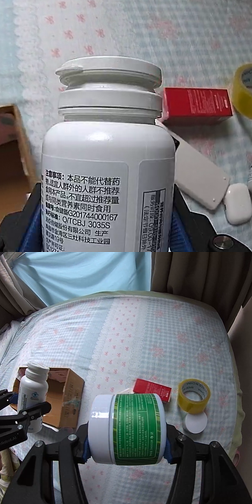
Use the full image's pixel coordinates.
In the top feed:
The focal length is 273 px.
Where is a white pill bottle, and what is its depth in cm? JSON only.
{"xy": [107, 205], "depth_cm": 8.3}
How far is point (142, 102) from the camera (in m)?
0.095
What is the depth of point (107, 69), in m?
0.094
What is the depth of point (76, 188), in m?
0.085
